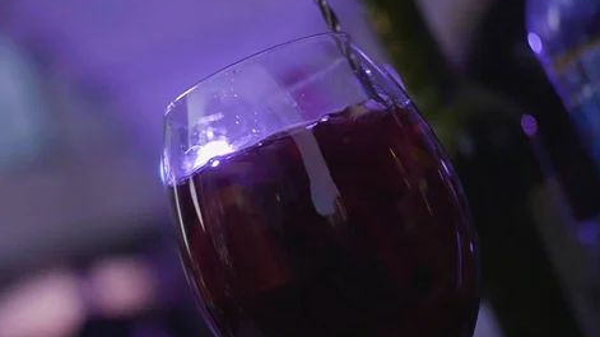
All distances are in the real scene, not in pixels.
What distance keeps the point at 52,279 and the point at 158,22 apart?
3.85 ft

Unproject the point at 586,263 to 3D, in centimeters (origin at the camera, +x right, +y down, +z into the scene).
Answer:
(23, 8, 64)

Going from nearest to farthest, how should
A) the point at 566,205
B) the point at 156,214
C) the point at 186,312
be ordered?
the point at 566,205, the point at 186,312, the point at 156,214

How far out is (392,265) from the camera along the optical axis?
13.1 inches

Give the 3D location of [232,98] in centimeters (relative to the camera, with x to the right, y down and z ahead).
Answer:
(-3, -3, 37)

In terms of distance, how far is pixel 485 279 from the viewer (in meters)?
0.59

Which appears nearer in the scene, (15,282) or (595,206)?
(595,206)

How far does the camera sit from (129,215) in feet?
8.73

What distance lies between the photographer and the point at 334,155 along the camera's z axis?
0.34m

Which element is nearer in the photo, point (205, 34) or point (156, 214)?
point (205, 34)

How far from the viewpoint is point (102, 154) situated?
8.80ft

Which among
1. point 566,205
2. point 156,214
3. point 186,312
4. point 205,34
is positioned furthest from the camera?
point 156,214

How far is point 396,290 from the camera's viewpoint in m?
0.33

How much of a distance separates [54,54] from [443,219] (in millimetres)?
1867

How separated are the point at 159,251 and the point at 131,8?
100 centimetres

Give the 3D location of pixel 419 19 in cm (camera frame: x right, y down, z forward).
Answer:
(10, -12, 64)

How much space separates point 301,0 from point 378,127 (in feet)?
4.16

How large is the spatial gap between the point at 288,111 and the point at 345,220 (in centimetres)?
6

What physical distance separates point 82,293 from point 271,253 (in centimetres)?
231

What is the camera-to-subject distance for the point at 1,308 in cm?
256

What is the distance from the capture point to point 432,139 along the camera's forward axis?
39 cm

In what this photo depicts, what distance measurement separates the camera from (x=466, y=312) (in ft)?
1.22

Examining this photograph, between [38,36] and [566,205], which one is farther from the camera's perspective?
[38,36]
